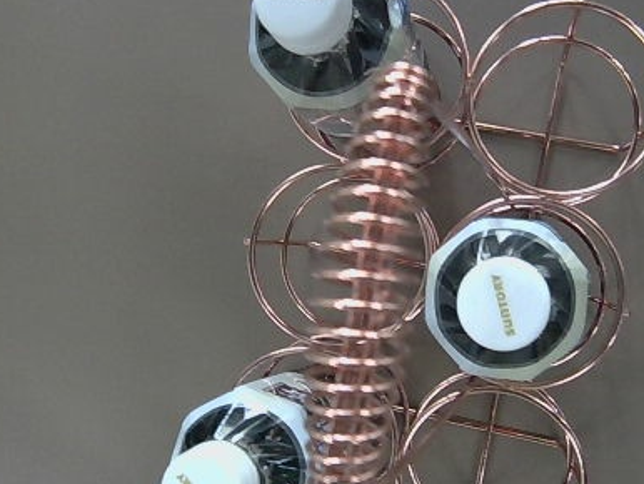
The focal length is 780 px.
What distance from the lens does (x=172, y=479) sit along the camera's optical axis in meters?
0.298

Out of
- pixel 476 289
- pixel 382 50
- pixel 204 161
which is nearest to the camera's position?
pixel 476 289

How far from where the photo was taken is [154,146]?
489 mm

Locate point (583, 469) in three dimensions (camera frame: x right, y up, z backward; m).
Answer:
(0.148, -0.129, -0.426)

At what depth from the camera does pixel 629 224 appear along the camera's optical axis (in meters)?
0.428

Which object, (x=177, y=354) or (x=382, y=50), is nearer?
(x=382, y=50)

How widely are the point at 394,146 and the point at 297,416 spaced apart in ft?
0.402

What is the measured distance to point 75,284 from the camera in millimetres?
498

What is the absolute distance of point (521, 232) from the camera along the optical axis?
28.6 centimetres

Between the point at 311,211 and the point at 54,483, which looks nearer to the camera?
the point at 311,211

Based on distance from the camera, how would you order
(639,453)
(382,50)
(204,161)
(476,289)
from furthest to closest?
(204,161) → (639,453) → (382,50) → (476,289)

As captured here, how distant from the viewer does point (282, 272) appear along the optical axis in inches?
18.40

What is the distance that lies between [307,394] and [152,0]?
11.02 inches

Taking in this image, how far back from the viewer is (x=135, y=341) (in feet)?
1.604

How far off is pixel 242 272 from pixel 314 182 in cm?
7.0

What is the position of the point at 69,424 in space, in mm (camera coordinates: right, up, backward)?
(-159, -115, -497)

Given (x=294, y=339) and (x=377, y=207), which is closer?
(x=377, y=207)

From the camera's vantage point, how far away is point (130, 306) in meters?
0.490

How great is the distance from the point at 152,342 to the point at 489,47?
269 mm

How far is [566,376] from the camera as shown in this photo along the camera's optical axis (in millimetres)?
429

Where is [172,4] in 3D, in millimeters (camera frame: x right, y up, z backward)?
(-90, 145, -488)

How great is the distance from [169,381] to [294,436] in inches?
7.15
